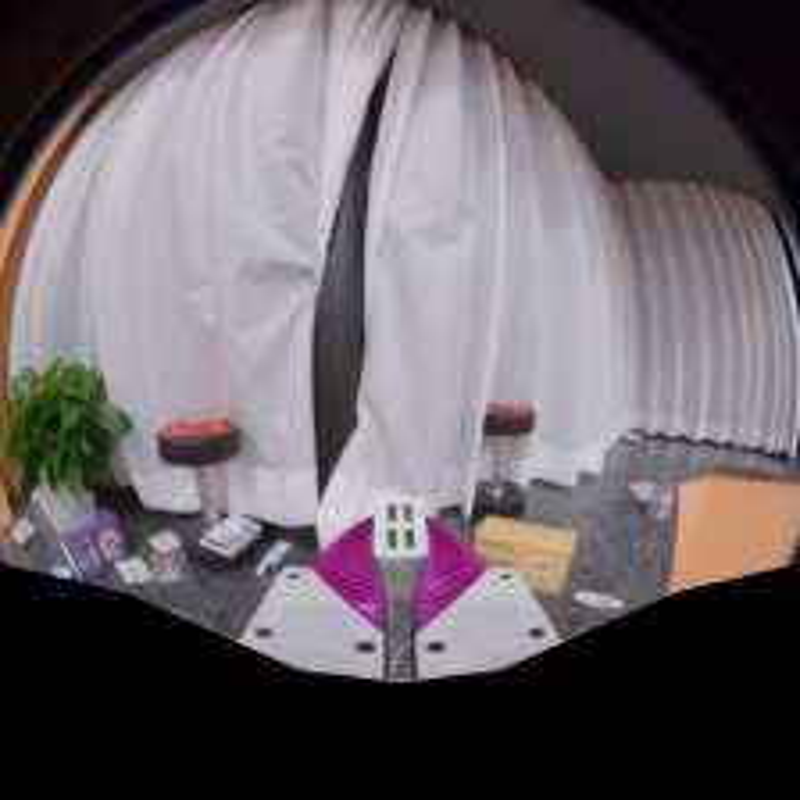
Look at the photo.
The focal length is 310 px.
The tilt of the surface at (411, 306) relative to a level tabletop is 85 degrees.
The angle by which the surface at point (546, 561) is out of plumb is 2 degrees.
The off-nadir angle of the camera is 82 degrees.
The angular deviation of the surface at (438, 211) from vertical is 8 degrees.
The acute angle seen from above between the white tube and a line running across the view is 83 degrees.
